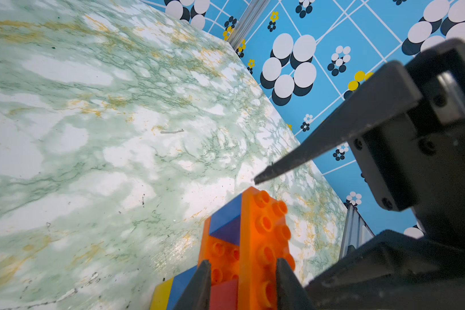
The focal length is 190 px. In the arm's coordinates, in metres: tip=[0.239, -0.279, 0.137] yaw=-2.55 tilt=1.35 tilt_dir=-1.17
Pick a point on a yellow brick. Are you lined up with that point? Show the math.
Yellow brick: pixel (160, 297)
Spot straight below the gripper: (239, 269)
Offset right in the picture ≈ 0.002 m
Offset up in the picture ≈ 0.008 m, after correcting for the viewing angle (in raw pixels, the point is below the landing spot)
Picture right, in the arm's axes = (cos(yaw), sin(yaw)) = (cos(-2.55), sin(-2.55)) = (-0.830, -0.558)
Picture up, in the arm's axes = (-sin(yaw), cos(yaw)) = (0.558, -0.830)
Move = offset right × picture right + offset up × picture up = 0.002 × (-0.830, -0.558) + 0.008 × (0.558, -0.830) = (0.003, -0.008) m
Goal = tip + move = (0.239, -0.279) + (0.003, -0.008) = (0.242, -0.287) m
Distance to move = √(0.003² + (-0.008)²) = 0.009 m
Lined up (within 0.02 m)? 0.009 < 0.02, so yes
